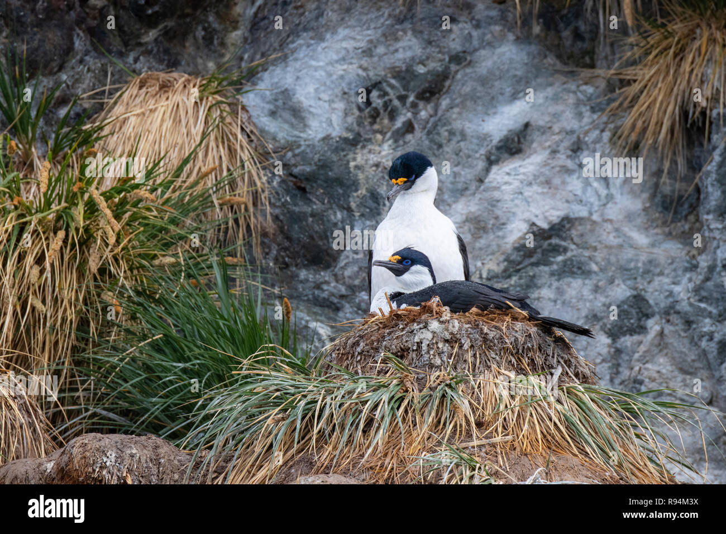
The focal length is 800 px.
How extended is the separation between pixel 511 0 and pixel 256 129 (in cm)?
291

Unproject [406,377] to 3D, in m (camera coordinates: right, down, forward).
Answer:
(0.22, 0.55, 3.98)

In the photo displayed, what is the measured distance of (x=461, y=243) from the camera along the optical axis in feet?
18.6

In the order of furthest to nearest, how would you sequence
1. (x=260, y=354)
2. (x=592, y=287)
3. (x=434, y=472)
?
(x=592, y=287) → (x=260, y=354) → (x=434, y=472)

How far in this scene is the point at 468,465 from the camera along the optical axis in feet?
11.6

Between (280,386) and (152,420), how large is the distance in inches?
48.2

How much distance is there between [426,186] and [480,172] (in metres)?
1.96

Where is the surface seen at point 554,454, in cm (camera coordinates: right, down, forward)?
(90, 88, 377)

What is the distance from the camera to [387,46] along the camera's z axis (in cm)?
802

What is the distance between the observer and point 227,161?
7.25 metres

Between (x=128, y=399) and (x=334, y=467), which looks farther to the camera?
(x=128, y=399)

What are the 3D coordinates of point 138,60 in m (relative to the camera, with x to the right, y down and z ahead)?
(-2.29, -2.12, 8.23)

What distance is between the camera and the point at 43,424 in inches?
192

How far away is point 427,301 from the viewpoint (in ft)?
14.3

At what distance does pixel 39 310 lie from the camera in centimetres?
546

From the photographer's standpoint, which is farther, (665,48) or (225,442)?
(665,48)

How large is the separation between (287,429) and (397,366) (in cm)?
63

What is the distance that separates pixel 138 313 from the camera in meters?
5.27

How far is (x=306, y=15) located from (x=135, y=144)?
8.49 feet

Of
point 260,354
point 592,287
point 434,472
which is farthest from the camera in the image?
point 592,287

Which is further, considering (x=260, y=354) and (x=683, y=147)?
(x=683, y=147)

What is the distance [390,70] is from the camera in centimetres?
788

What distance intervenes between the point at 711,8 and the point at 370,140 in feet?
10.4
